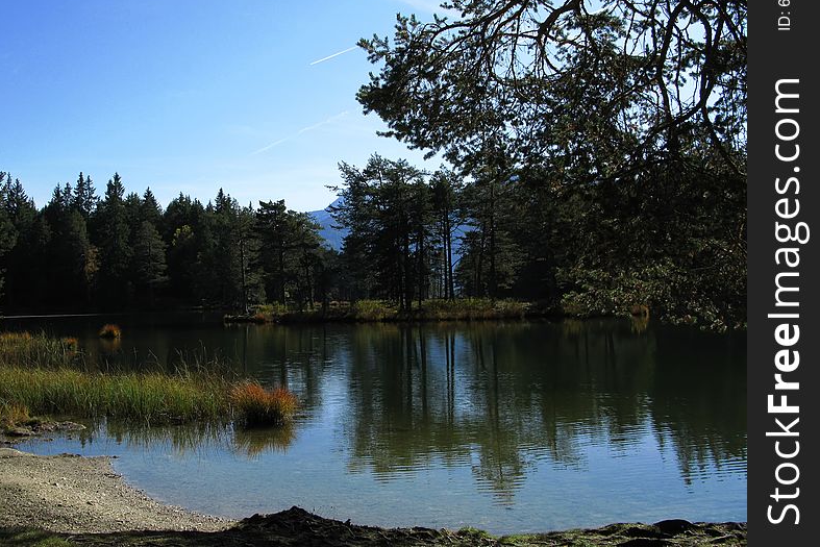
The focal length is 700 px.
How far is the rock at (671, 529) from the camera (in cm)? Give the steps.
Edges: (656, 529), (693, 524)
Real size ≈ 33.4 cm
Size in the image = sqrt((693 - 656)^2 + (529 - 524)^2) = 37 px
Depth = focal length * real size / size in the image = 700 * 33.4 / 37 = 631.9 cm
